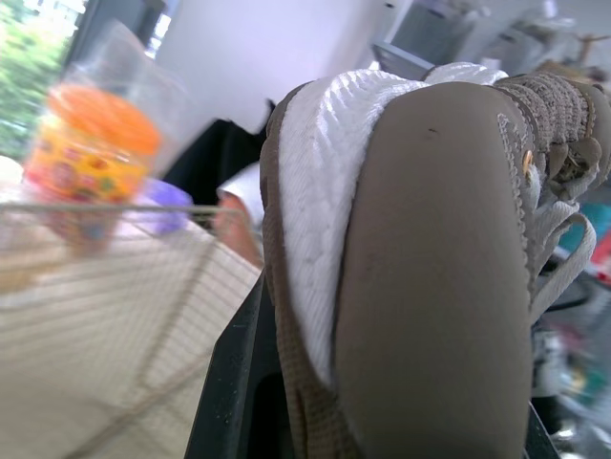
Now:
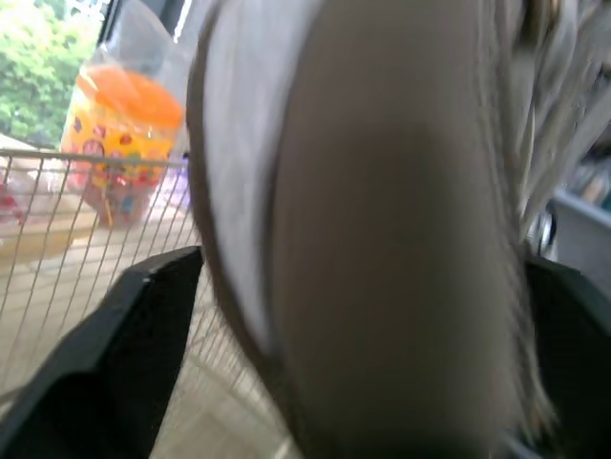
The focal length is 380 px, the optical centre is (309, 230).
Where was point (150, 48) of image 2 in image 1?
[131, 72]
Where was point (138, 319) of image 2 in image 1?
on the gripper
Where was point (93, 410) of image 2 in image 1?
on the gripper
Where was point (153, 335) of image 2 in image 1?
on the gripper
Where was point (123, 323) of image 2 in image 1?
on the gripper
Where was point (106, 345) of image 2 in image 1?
on the gripper
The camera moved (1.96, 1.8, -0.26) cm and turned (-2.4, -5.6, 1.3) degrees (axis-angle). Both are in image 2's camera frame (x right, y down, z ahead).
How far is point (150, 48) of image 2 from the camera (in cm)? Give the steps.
In image 1: (131, 72)
Lens distortion: small
With the camera's turn undone = (131, 72) rotated by (2.4, 5.6, -1.3) degrees = (168, 63)
Shift in x = 168 - 150 = 18 px
Pixels from centre = 168 - 309 = -141 px
Depth = (focal length * move right - pixels from centre * move ahead) / shift = (380 * 1.96 - (-141) * (-0.26)) / 18 = (744.8 - 36.66) / 18 = 708.14 / 18 = 39.3 cm
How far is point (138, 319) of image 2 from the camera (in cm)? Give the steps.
In image 1: it moves with the camera, so can't triangulate
Depth by eye: about 6.7 cm
